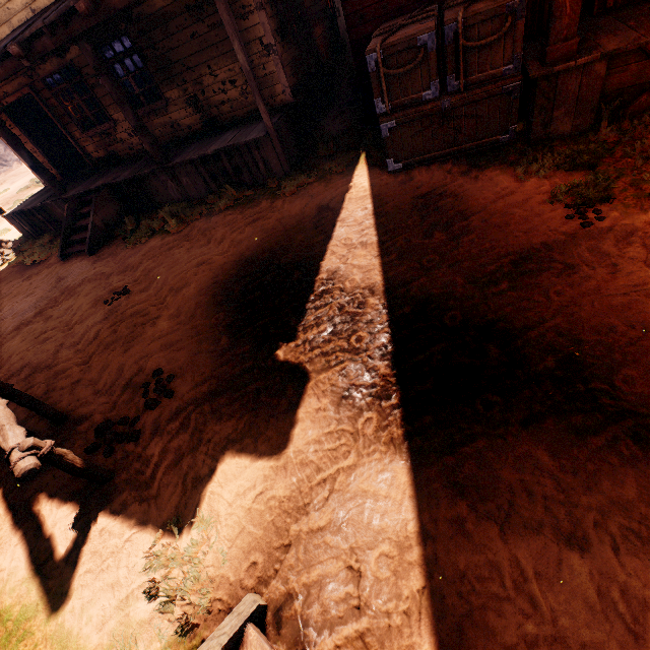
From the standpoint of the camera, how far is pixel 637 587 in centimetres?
174

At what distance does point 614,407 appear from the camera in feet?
7.68

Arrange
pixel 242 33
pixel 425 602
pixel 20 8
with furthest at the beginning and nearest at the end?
1. pixel 20 8
2. pixel 242 33
3. pixel 425 602

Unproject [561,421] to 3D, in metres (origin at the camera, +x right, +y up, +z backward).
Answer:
(1.74, -0.72, -2.40)

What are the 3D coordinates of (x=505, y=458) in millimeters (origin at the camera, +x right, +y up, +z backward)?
(1303, -966, -2350)

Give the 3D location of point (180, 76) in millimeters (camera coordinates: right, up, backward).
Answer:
(-3529, 6056, -7926)

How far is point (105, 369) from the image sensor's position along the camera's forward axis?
15.5 ft

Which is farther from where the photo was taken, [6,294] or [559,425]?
[6,294]

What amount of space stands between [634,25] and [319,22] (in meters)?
8.28

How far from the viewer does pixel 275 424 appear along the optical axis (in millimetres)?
3162

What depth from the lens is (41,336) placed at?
604 centimetres

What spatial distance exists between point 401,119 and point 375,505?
5.48 m

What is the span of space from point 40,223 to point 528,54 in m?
13.4

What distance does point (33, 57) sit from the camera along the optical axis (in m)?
6.37

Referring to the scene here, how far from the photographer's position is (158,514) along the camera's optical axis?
2.93 meters

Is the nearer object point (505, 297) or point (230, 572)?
point (230, 572)

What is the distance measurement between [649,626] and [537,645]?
55cm

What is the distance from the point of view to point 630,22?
432 cm

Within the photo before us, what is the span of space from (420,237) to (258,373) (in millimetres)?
2769

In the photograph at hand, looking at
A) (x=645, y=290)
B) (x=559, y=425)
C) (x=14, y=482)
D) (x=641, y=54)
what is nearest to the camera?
(x=559, y=425)

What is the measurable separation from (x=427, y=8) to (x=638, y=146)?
13.1ft

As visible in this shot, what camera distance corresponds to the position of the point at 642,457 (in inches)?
83.0
